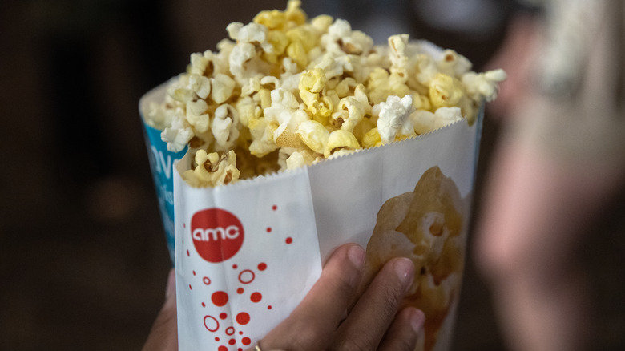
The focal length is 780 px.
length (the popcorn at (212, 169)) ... 25 mm
